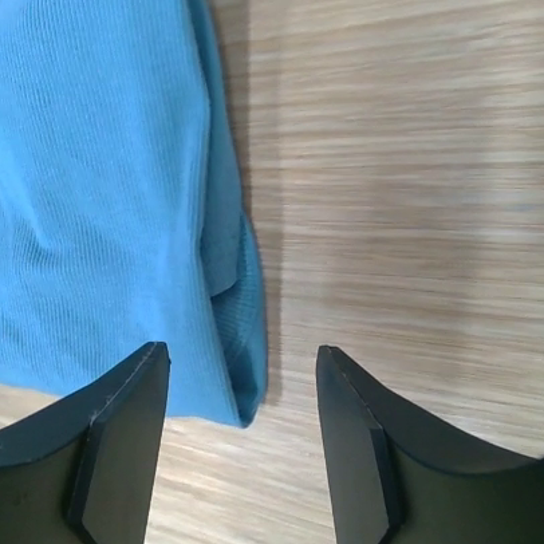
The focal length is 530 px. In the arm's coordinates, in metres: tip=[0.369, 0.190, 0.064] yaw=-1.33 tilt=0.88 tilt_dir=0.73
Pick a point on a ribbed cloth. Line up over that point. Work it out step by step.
Ribbed cloth: at (34, 122)
Going straight down, the gripper lands at: (307, 332)
Error right in the image ≈ -0.092 m
Error up in the image ≈ 0.076 m
Image right, in the arm's axes = (cos(yaw), sin(yaw)) = (cos(-1.33), sin(-1.33)) = (0.238, -0.971)
Image up, in the arm's axes = (-sin(yaw), cos(yaw)) = (0.971, 0.238)
Move = error right × image right + error up × image up = -0.092 × (0.238, -0.971) + 0.076 × (0.971, 0.238) = (0.052, 0.107) m
Goal = tip + move = (0.369, 0.190) + (0.052, 0.107) = (0.421, 0.297) m
Length of the move = √(0.052² + 0.107²) = 0.119 m
Lined up already (within 0.02 m)? 0.119 ≥ 0.02, so no
